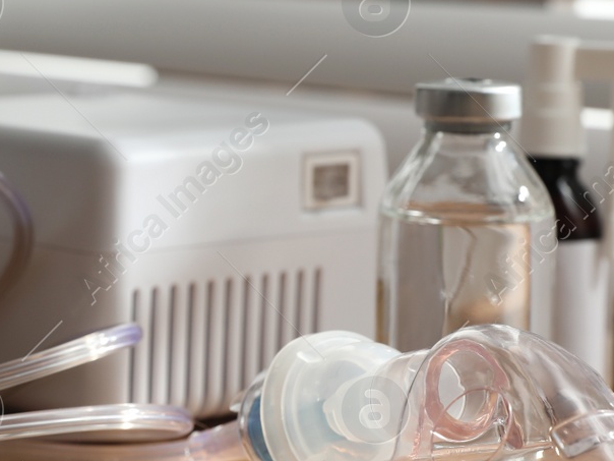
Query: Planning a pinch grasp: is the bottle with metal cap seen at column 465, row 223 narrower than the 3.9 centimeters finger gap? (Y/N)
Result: N.
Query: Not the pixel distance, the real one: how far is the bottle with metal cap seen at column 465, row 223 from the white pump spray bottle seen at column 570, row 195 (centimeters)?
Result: Roughly 5.9 centimeters.
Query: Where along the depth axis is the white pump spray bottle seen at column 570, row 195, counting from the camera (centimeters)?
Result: Roughly 80.5 centimeters.
